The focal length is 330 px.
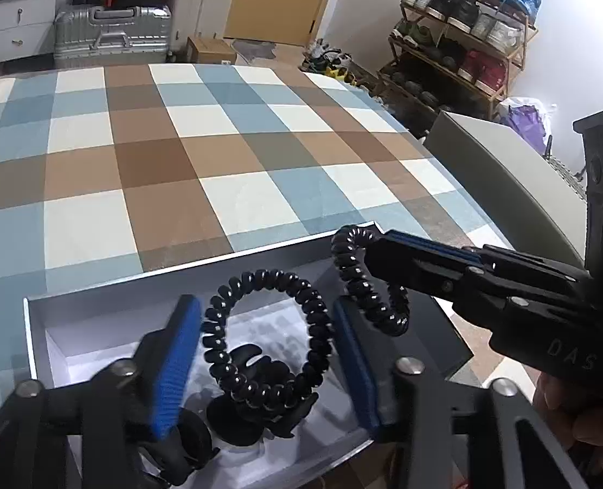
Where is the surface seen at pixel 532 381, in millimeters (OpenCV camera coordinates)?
(215, 128, 234)

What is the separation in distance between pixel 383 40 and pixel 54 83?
6.618ft

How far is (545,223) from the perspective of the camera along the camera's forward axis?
1.213ft

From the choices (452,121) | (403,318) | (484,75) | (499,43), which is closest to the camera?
(403,318)

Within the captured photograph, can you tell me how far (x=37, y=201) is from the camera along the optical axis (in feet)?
0.618

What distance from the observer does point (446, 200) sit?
378 mm

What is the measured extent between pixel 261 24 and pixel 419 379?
2.366 meters

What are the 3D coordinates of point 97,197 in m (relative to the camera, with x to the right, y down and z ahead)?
(-0.150, -0.033, 0.212)

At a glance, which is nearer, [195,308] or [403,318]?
[195,308]

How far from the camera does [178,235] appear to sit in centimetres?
21.7

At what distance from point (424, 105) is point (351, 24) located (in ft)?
3.366

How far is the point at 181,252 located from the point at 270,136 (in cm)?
18.3

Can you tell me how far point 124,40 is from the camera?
960 millimetres

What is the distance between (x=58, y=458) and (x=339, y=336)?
8.7cm

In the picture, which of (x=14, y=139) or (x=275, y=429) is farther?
(x=14, y=139)

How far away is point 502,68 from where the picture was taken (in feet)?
3.618

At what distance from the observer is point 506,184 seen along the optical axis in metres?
0.414

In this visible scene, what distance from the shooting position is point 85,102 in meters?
0.283

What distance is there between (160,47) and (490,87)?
1.379 m

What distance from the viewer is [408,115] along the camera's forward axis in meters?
1.542

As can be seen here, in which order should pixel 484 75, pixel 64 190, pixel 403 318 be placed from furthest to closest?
pixel 484 75 > pixel 64 190 > pixel 403 318

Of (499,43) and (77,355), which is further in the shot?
(499,43)

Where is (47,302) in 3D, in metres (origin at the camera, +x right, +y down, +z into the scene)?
(-0.096, 0.025, 0.099)
